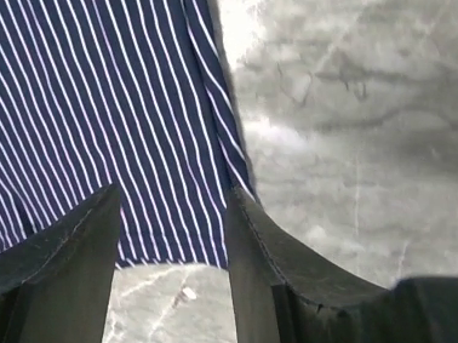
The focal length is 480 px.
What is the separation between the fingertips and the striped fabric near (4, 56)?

Around 120mm to the striped fabric near (4, 56).

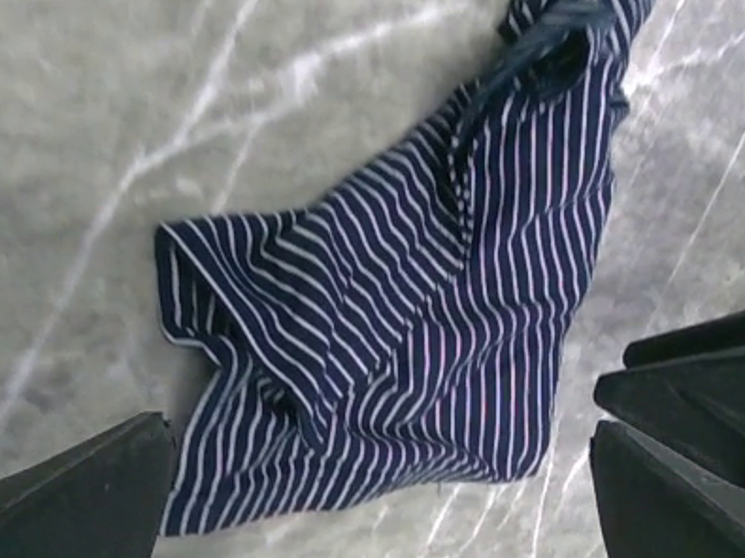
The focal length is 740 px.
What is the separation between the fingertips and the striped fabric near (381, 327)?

Around 127mm to the striped fabric near (381, 327).

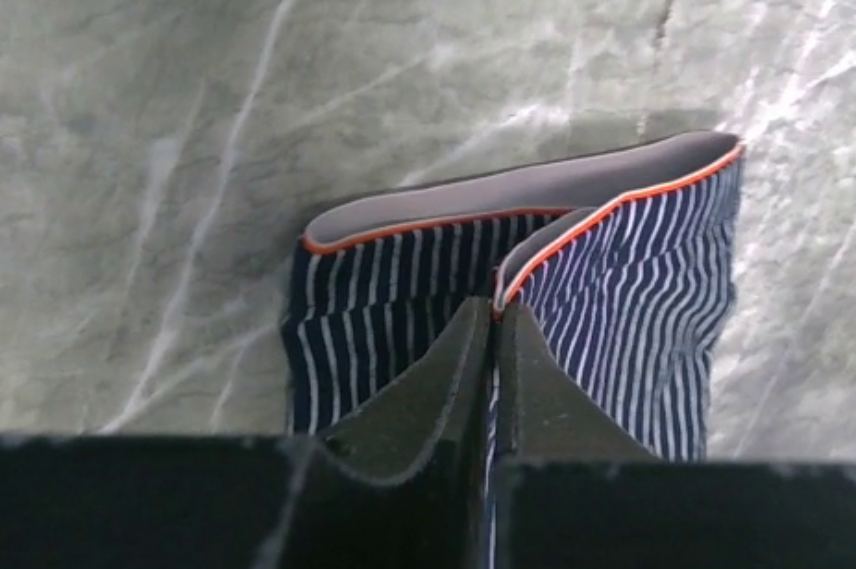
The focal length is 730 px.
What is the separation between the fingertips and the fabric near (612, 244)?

Around 90mm to the fabric near (612, 244).

